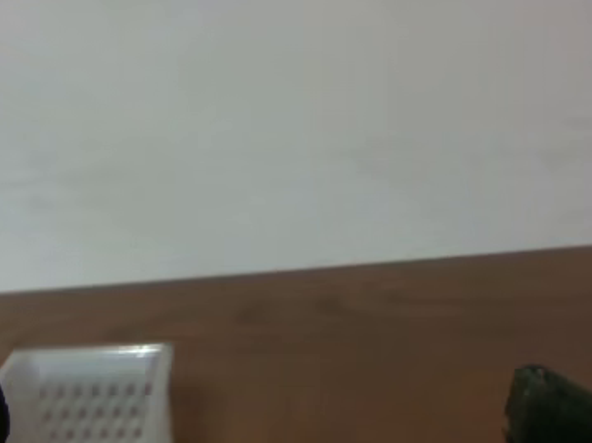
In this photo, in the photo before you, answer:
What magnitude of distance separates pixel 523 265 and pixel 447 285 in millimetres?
107

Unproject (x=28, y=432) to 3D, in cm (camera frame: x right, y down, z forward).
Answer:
(-20.5, 16.2, 39.2)

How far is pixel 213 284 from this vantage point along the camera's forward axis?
0.637 m

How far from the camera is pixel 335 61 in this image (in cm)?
55.3

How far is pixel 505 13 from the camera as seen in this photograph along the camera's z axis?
560mm

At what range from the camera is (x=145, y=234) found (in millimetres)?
608

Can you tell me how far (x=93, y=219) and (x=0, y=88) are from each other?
0.169 metres

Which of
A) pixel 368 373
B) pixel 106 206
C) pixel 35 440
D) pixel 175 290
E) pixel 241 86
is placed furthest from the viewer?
pixel 175 290

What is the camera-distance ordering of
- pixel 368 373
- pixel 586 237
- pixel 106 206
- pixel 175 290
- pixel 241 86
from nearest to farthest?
pixel 368 373, pixel 241 86, pixel 106 206, pixel 175 290, pixel 586 237

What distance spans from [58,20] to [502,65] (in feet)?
1.496

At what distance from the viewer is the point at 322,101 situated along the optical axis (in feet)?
1.871

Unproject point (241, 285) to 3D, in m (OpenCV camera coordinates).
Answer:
(-0.066, 0.076, 0.632)

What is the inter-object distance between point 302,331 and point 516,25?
383 mm

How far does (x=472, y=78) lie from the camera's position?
58.5 cm

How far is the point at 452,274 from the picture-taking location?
644 millimetres

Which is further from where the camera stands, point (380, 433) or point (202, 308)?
point (202, 308)

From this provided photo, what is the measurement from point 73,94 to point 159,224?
0.170 meters

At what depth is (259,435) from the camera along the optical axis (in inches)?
16.75

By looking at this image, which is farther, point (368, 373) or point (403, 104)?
point (403, 104)

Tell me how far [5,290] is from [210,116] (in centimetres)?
32.9

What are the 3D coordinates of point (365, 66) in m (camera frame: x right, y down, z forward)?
(0.070, -0.161, 0.561)

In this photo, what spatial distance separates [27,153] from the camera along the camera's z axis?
21.52 inches

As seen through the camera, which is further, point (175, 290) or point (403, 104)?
point (175, 290)
